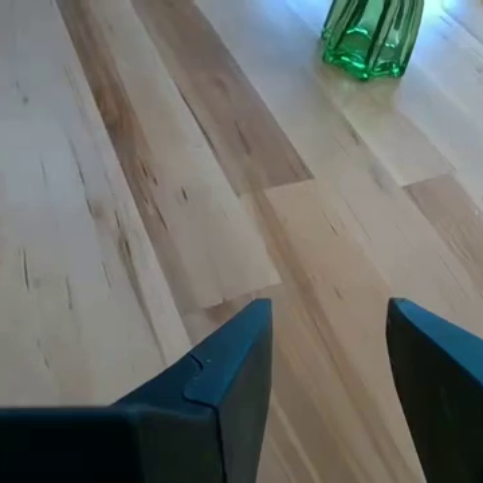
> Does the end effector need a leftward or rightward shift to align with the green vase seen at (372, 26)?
right
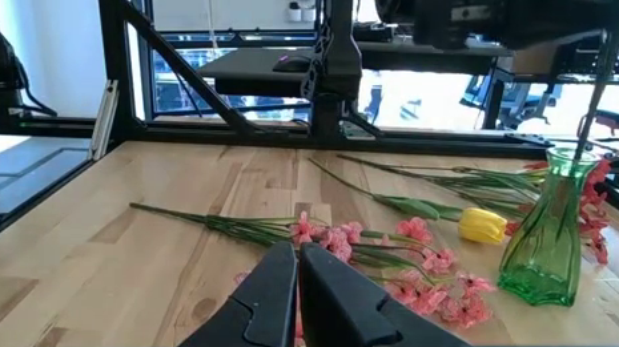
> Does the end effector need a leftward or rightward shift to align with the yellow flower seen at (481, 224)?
right
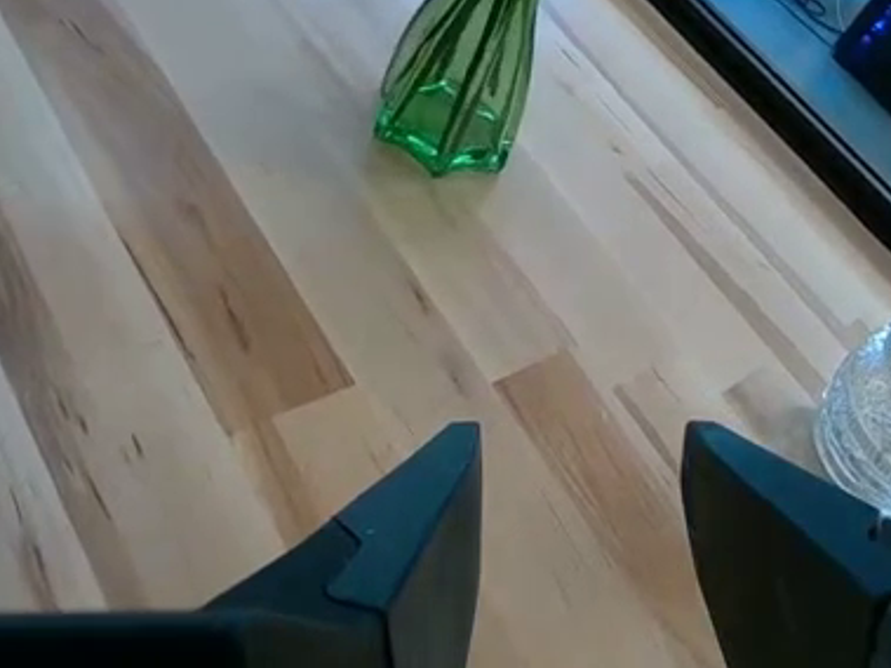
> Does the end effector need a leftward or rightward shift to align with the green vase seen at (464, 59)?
left
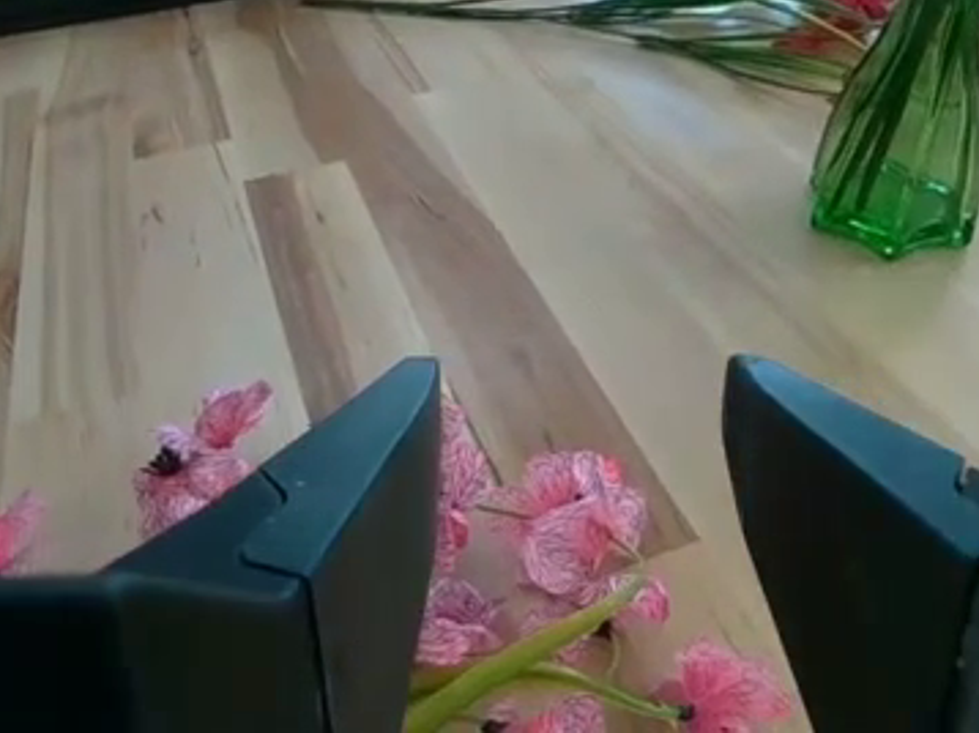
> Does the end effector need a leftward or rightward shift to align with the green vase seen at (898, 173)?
right
